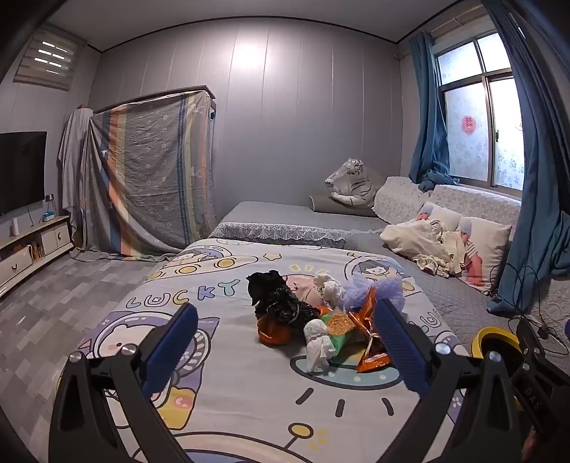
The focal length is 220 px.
Estimate the camera's range to point column 433, row 123. Answer in m. Tell me briefly.
1.5 m or so.

Point column 114, row 205 vs point column 228, row 372: how much deeper into the scene is the first in m? Tell me briefly.
The gap is 1.5 m.

Find the distance between point column 324, row 370 and the camera. Answer in m. Tell me briefly.
About 0.3 m.

Is the separation between point column 285, row 110 and the camera under 1.1 m? Reply YES or NO.
NO

